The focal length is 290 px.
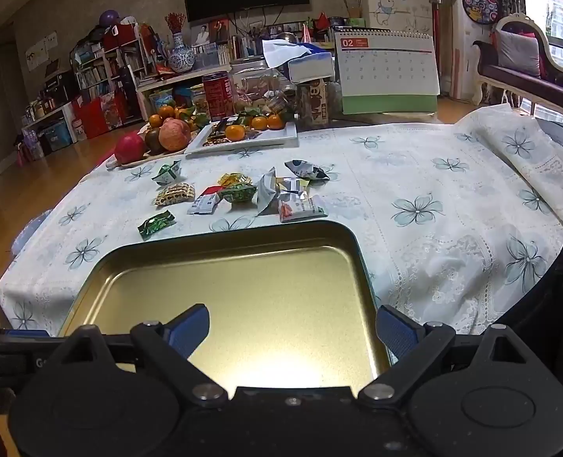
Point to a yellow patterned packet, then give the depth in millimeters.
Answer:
(175, 194), 461 millimeters

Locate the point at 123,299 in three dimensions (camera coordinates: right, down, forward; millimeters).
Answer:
(-186, 81, 300)

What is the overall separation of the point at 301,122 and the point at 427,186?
371 mm

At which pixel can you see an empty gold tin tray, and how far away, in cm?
(225, 242), 32.8 cm

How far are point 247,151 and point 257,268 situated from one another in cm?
36.4

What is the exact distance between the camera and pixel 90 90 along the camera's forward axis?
2513 millimetres

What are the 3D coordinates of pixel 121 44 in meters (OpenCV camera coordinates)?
(-1.646, -1.870, 2.203)

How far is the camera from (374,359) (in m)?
0.210

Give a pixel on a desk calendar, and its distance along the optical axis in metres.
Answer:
(386, 69), 0.589 metres

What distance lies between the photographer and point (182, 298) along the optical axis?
293 mm

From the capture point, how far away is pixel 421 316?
26.7cm

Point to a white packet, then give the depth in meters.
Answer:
(301, 209), 0.381 meters

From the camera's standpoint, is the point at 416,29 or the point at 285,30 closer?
the point at 416,29

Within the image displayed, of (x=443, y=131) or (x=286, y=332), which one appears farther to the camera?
(x=443, y=131)

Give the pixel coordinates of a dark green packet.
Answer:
(155, 223)

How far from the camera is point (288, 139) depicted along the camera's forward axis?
62.6cm

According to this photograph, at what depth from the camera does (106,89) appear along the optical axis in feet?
8.305

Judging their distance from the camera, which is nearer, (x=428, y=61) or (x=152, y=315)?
(x=152, y=315)

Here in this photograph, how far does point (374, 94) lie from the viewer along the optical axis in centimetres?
61.9

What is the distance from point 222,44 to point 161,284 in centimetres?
287.9

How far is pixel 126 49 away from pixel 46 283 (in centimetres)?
302.6

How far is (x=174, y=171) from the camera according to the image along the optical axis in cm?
52.6
